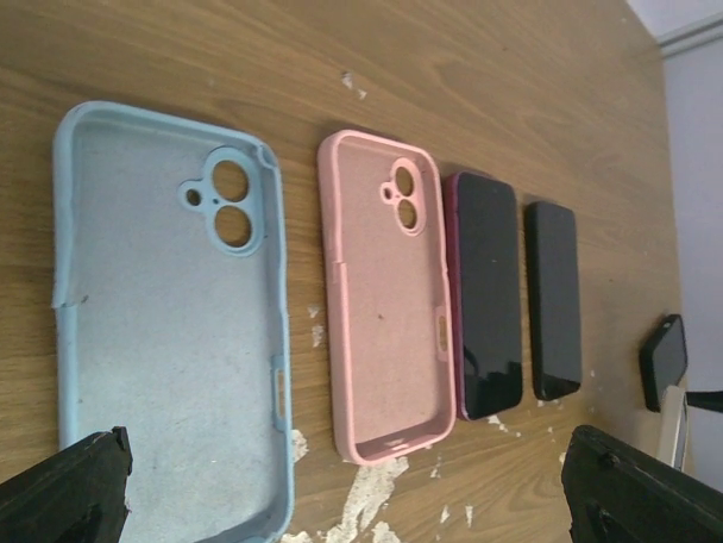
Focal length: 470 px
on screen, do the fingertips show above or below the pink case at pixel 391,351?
below
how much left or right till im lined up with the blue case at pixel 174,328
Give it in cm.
left 5.7
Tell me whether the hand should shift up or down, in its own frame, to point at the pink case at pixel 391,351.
down
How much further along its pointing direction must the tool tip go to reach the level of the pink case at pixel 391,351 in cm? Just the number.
12.2
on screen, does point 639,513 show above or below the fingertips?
below
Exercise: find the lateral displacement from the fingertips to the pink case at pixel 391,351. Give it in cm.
right 2.4
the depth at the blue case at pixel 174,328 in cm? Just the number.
15.7
